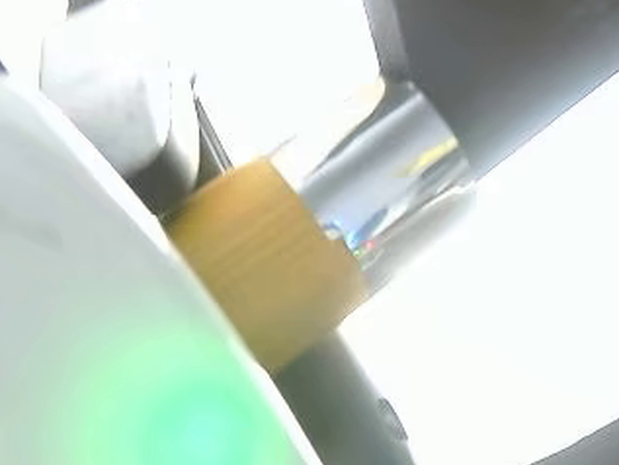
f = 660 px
Prompt: how far away is pixel column 496, row 374 from pixel column 536, row 294
Options: 0.10 m | 0.06 m | 0.15 m | 0.04 m
Response: 0.10 m

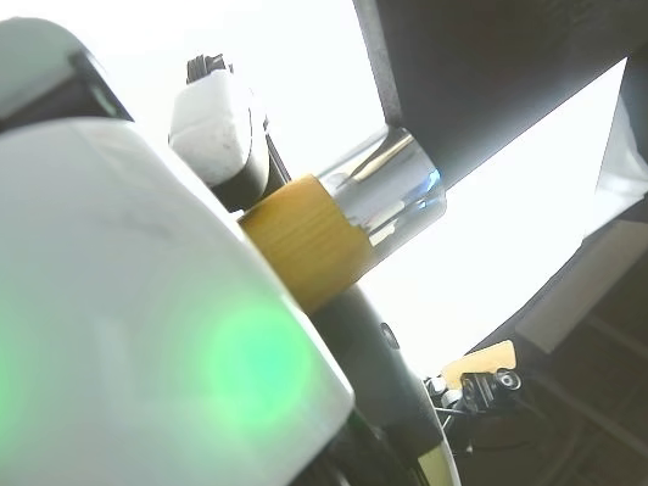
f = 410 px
Prompt: how far away is pixel column 646, row 402 from pixel column 560, row 387
Options: 0.22 m | 0.07 m | 0.40 m | 0.12 m
Response: 0.40 m

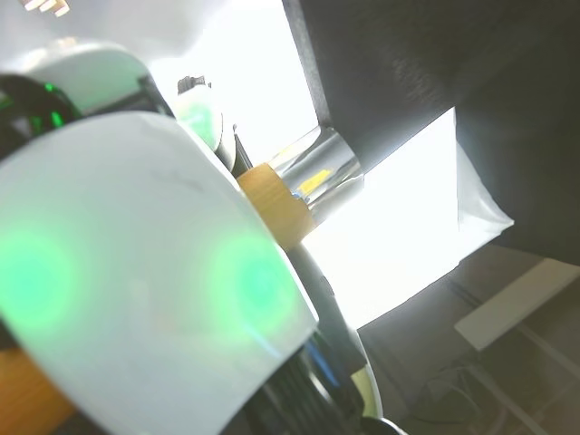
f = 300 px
Prompt: how far away is pixel column 528, row 227 from pixel column 502, row 153
Options: 0.26 m | 0.44 m | 0.76 m
Response: 0.26 m

